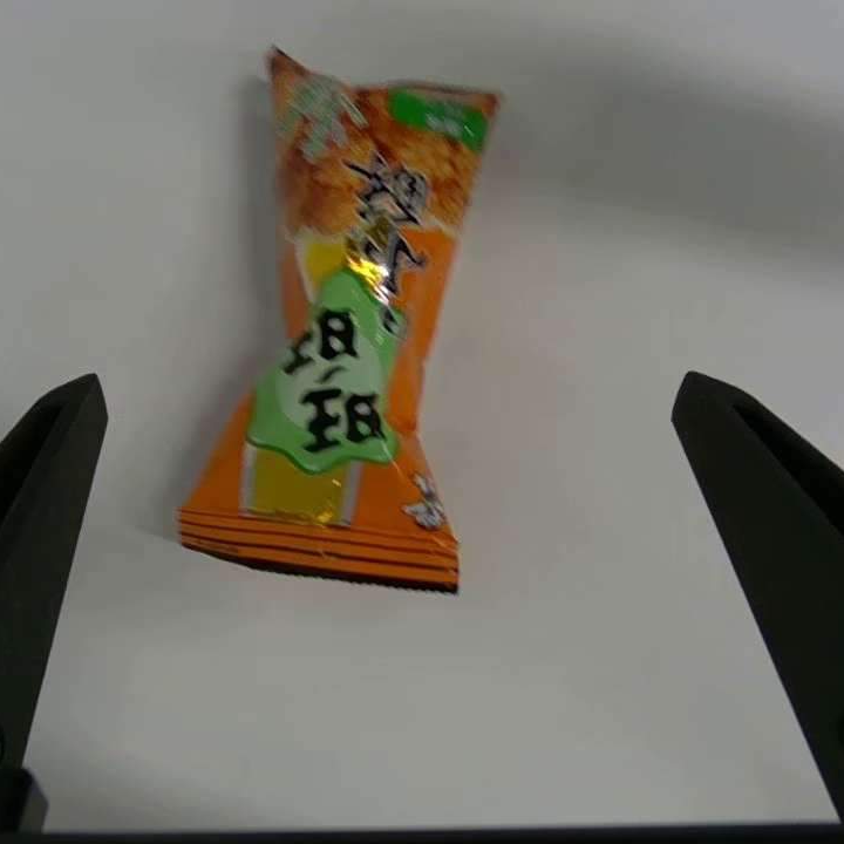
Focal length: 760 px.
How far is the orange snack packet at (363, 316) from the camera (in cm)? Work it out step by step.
Real span ~ 19.5 cm
Edges: (313, 573), (409, 83)
Span in pixels = sqrt((409 - 313)**2 + (573 - 83)**2) = 499 px
Distance from the camera = focal length * real span / span in pixels = 760 * 19.5 / 499 = 29.7 cm
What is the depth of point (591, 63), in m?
0.330
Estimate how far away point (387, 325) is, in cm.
27.2
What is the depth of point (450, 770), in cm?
31.1
